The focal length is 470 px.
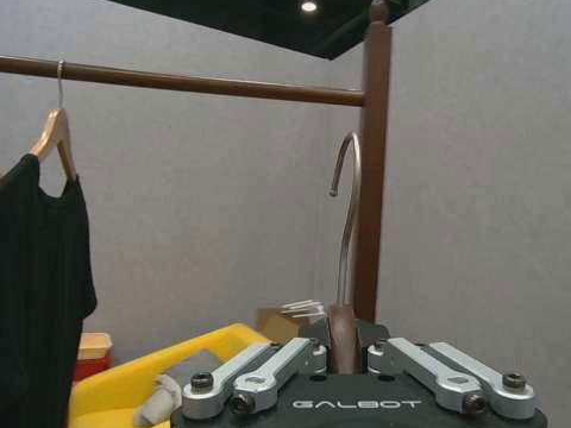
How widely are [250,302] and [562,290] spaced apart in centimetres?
130.9

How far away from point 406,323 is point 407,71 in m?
0.851

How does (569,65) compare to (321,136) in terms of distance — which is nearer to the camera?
(569,65)

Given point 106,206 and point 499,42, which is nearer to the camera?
point 499,42

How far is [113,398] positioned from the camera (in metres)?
1.329

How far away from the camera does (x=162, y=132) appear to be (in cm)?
188.7

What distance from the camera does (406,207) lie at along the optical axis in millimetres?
1529

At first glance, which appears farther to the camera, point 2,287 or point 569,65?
point 569,65

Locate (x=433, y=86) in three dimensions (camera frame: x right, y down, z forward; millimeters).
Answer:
(470, -405, 1453)

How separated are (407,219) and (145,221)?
3.308ft

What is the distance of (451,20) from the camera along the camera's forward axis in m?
1.407

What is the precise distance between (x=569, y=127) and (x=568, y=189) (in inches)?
5.68

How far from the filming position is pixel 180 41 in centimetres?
191.3

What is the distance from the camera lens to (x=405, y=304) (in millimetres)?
1499

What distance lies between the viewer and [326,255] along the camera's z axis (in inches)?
79.17

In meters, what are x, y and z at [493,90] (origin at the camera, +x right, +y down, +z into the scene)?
(0.567, -0.336, 1.238)

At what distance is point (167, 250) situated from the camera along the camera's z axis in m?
1.893
